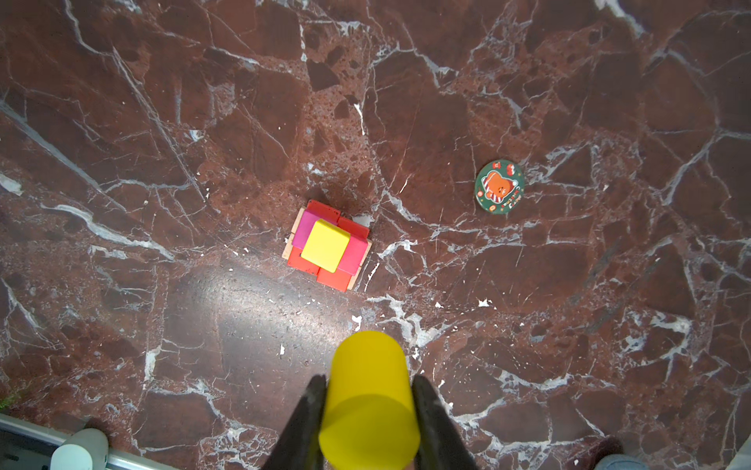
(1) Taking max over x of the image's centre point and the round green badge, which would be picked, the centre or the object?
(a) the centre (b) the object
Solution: b
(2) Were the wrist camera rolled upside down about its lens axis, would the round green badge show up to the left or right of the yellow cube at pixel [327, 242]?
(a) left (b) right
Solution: a
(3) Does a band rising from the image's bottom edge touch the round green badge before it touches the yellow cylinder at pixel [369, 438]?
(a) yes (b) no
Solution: b
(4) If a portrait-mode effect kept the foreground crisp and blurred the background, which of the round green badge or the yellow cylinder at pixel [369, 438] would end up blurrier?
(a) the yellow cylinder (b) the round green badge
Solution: b
